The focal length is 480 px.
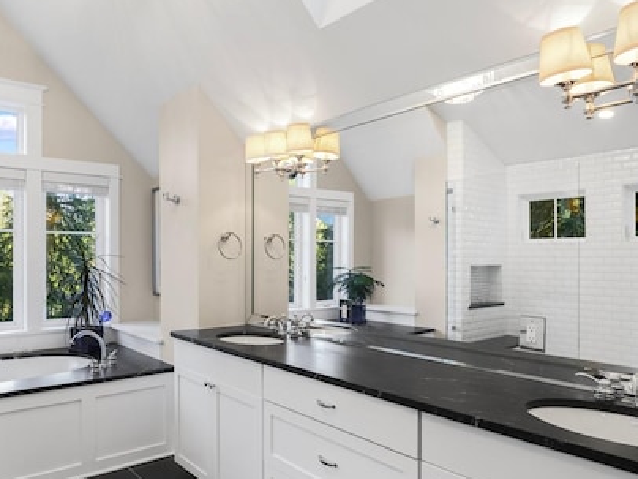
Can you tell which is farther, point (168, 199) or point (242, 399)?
point (168, 199)

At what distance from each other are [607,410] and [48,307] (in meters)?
3.89

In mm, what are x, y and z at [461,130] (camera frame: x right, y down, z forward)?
(565, -441, 2058)

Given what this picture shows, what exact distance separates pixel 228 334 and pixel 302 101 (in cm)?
146

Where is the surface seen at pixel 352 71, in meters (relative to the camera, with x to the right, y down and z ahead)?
(0.16, -0.86, 2.52)

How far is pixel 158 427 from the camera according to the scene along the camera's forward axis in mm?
3036

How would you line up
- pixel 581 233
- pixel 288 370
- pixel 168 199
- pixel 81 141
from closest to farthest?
pixel 581 233 < pixel 288 370 < pixel 168 199 < pixel 81 141

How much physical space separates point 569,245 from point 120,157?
3736 mm

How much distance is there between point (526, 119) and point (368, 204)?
2.47 feet

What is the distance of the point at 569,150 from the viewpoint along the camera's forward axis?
1707 mm

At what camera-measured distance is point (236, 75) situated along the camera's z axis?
9.42ft

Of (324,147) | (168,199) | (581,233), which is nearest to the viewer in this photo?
(581,233)

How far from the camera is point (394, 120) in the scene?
2.45 meters

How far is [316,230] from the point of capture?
104 inches

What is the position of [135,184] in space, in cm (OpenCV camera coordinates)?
(-175, -52, 430)

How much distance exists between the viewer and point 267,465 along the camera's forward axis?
2.13 metres

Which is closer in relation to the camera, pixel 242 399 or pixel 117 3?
pixel 242 399

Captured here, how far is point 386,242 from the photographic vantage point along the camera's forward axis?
7.46 feet

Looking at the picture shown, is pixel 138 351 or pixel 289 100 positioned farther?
pixel 138 351

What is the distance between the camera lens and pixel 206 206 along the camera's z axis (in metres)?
3.10

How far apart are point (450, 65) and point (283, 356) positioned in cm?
150

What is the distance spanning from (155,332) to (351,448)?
91.3 inches

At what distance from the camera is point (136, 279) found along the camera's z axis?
432 cm
